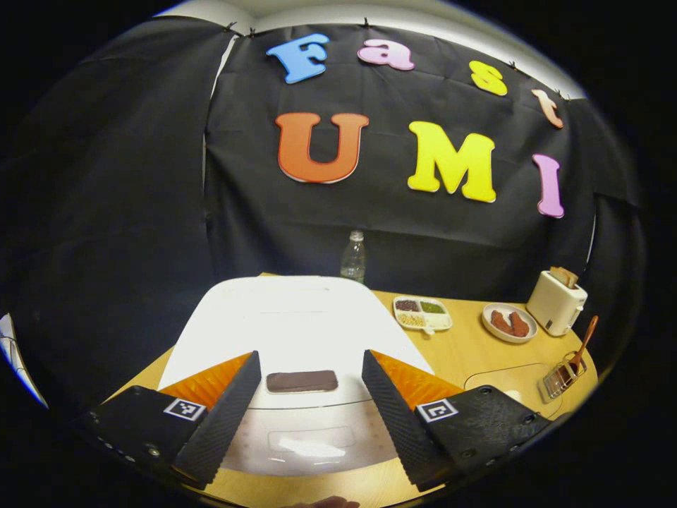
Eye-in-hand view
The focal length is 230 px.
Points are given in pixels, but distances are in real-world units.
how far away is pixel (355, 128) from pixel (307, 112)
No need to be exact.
about 0.18 m
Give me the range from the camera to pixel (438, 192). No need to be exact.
about 0.65 m
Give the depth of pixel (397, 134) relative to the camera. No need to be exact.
about 0.61 m
